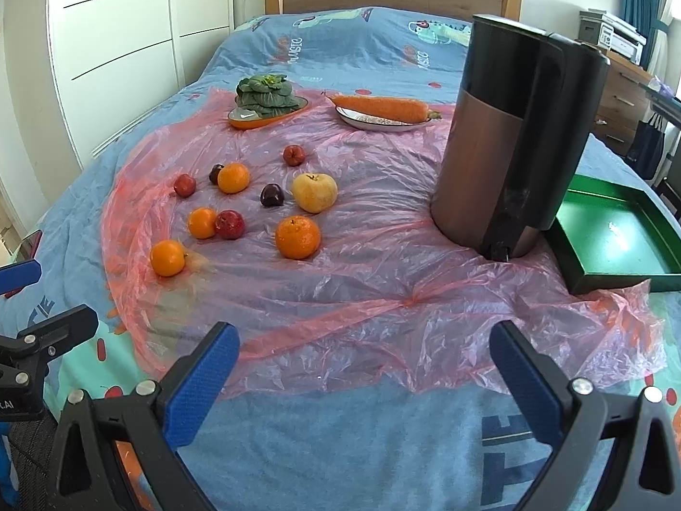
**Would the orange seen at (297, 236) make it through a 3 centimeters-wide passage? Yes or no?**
No

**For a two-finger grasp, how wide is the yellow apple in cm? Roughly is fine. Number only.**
5

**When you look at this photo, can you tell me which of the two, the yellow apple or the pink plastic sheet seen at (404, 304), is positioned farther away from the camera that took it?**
yellow apple

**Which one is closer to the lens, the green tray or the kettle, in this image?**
kettle

